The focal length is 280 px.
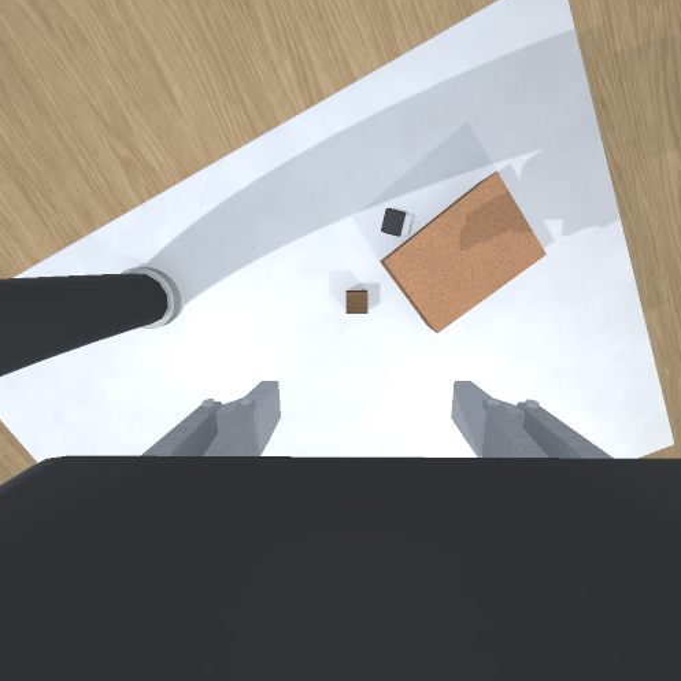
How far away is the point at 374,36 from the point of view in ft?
3.421

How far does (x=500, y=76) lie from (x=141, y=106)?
1415 millimetres

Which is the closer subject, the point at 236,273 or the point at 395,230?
the point at 395,230

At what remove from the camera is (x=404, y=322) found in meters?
0.431

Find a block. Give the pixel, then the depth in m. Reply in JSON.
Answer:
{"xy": [356, 302], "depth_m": 0.395}

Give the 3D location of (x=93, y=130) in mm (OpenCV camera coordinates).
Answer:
(-1010, -859, 1166)

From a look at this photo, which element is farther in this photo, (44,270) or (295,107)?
(295,107)

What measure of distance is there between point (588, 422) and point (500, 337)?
0.225m

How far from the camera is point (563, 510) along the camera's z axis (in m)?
0.041

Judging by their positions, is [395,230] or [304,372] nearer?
[395,230]

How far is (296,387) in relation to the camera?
46.5 centimetres

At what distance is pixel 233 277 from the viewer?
1.388 ft

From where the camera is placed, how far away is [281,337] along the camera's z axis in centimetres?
44.4

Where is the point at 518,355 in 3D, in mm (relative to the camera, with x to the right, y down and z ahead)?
(286, 25, 438)

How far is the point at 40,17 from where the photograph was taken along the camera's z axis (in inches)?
42.29

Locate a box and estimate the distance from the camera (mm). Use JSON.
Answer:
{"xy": [465, 254], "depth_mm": 351}

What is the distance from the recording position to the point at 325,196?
0.389 metres

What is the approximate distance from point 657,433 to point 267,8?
1.726 m

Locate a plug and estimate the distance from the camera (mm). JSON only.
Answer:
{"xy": [396, 222], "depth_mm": 387}

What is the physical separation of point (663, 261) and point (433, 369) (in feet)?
5.163
